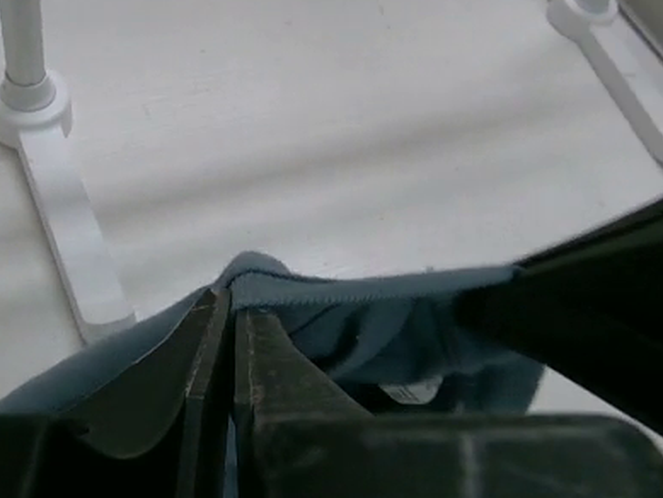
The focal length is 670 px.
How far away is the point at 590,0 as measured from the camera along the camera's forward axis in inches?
25.54

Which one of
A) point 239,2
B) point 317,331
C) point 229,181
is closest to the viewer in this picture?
point 317,331

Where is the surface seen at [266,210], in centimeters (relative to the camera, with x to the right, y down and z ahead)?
(-4.7, -2.7, 47.0)

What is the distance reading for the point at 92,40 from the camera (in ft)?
1.641

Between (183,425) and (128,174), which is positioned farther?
(128,174)

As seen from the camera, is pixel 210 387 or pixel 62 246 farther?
pixel 62 246

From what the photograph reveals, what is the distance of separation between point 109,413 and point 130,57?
0.475 metres

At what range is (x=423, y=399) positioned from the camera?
0.243 metres

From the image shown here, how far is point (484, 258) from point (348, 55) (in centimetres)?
20.8

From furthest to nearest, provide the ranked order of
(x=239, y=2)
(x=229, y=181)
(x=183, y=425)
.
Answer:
1. (x=239, y=2)
2. (x=229, y=181)
3. (x=183, y=425)

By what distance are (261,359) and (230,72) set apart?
0.457 m

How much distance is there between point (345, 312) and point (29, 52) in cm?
30.3

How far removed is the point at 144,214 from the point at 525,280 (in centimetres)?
30.0

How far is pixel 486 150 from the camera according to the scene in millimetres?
559

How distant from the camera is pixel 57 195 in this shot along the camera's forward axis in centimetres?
40.6

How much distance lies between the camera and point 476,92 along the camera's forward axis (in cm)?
59.0

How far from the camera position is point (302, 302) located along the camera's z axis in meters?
0.163

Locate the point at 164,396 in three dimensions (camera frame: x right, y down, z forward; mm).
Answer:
(-22, 19, 85)

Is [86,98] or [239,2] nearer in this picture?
[86,98]

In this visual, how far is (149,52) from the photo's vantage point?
51.0 cm

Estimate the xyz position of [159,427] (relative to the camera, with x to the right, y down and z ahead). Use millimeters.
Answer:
(-19, 20, 74)

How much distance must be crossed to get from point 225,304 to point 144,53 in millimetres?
428

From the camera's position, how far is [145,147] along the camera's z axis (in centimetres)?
46.7
